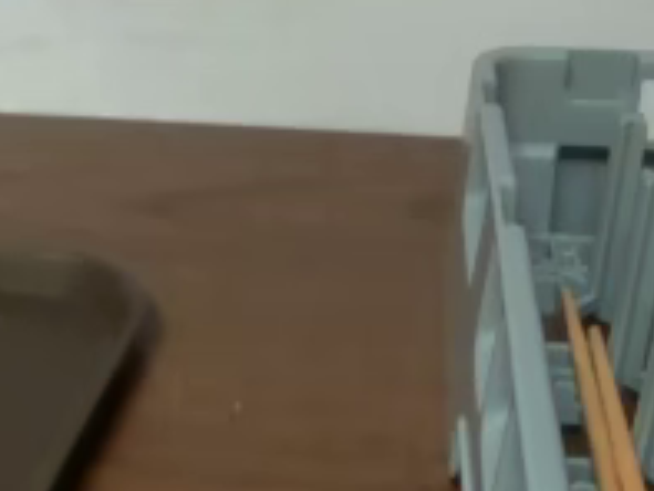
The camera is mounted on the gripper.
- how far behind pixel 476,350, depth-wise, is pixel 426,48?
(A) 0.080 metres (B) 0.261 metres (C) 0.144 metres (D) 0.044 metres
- B
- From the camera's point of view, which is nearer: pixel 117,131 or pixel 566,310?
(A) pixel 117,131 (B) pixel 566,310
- B
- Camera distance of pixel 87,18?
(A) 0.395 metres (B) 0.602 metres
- B
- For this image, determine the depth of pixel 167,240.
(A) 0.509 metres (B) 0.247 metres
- A
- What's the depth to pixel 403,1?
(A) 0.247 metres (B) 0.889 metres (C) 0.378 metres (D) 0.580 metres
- D
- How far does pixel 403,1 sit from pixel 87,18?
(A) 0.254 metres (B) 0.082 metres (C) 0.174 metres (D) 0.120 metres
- C
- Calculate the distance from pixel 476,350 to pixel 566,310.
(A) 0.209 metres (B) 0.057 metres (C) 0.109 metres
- C
